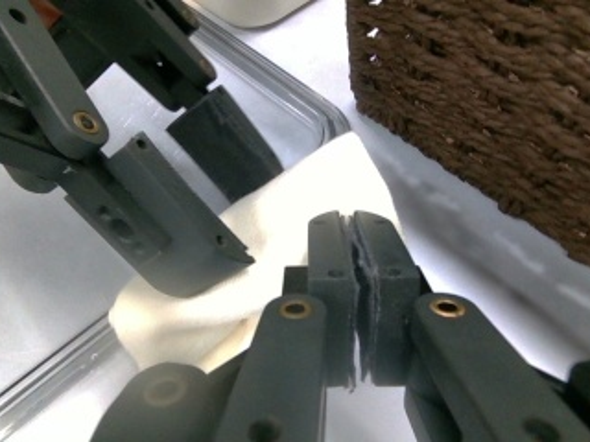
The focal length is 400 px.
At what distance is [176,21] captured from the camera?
0.449ft

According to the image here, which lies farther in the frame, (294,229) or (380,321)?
(294,229)

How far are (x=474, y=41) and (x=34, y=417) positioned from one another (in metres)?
0.18

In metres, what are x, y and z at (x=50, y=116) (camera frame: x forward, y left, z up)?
(0.074, 0.044, 0.019)

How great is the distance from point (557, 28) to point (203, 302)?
0.11 meters

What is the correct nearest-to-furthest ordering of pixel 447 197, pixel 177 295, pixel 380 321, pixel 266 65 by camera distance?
pixel 380 321
pixel 177 295
pixel 447 197
pixel 266 65

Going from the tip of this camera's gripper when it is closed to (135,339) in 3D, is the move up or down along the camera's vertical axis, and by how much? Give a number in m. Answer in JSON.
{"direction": "down", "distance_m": 0.023}

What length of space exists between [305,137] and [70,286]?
0.11 meters

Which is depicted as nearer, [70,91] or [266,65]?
[70,91]

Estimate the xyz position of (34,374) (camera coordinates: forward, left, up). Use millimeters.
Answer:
(136, 87, -51)

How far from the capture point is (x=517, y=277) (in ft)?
0.44

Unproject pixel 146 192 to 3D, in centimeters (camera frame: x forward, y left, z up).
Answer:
(8.8, 3.2, 0.6)

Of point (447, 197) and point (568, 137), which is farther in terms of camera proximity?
point (447, 197)

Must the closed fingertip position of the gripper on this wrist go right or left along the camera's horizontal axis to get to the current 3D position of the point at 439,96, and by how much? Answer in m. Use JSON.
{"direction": "right", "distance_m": 0.038}

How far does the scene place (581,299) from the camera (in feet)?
0.41

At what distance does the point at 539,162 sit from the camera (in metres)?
0.12

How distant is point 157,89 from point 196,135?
0.02 m

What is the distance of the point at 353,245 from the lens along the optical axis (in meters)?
0.09

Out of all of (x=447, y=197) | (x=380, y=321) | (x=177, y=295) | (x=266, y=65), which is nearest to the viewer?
(x=380, y=321)

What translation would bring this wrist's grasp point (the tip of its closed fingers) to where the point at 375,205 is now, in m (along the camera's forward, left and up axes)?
(-0.017, -0.006, 0.010)

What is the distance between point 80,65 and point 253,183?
0.06 metres

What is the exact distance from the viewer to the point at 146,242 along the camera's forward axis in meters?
0.09

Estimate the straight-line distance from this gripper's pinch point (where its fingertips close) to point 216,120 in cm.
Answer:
5.6

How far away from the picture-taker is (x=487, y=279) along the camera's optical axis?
0.14m

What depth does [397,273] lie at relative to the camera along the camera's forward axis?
0.07m

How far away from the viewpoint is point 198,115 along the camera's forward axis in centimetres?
12.8

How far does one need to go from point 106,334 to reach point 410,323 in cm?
11.3
